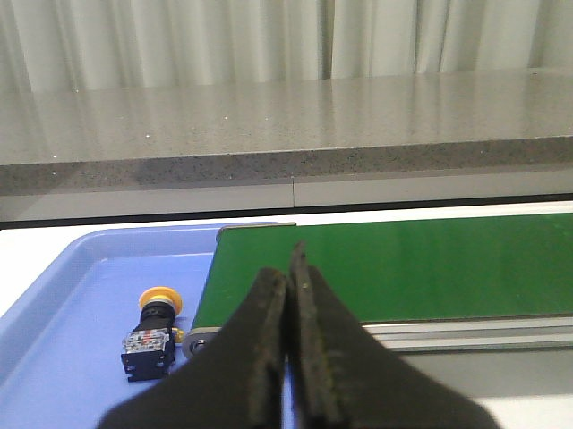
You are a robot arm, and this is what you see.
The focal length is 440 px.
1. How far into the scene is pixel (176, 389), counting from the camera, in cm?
The camera is 6.5cm from pixel (176, 389).
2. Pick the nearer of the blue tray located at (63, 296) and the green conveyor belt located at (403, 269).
Looks like the green conveyor belt.
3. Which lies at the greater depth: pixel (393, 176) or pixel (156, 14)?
That's pixel (156, 14).
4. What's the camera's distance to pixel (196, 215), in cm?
Maybe 63.0cm.
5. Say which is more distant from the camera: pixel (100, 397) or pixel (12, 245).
My answer is pixel (12, 245).
